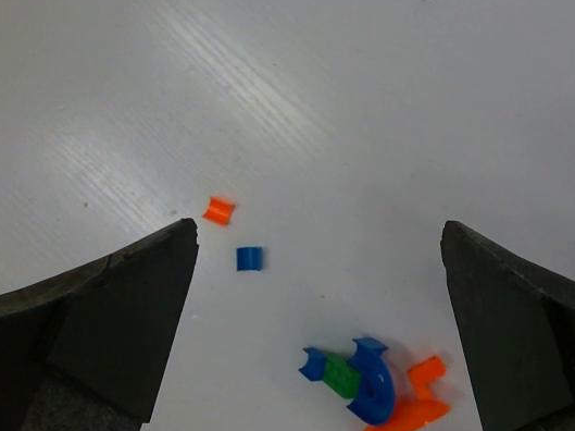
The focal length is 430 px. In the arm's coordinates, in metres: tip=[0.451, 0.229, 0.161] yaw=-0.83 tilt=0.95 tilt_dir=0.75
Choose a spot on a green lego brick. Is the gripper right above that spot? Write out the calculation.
Green lego brick: at (341, 378)
Going straight down, the gripper lands at: (330, 220)
Gap right in the picture ~ 0.009 m
Gap up in the picture ~ -0.097 m
Picture right, in the arm's axes = (cos(yaw), sin(yaw)) = (cos(-0.83), sin(-0.83)) = (0.675, -0.738)
Picture up, in the arm's axes = (-sin(yaw), cos(yaw)) = (0.738, 0.675)
Move = gap right * picture right + gap up * picture up = 0.009 * (0.675, -0.738) + (-0.097) * (0.738, 0.675) = (-0.066, -0.072) m
New position = tip + move = (0.451, 0.229) + (-0.066, -0.072) = (0.385, 0.157) m
Length of the move = sqrt((-0.066)**2 + (-0.072)**2) = 0.098 m
Lined up (within 0.02 m)? 0.098 >= 0.02, so no
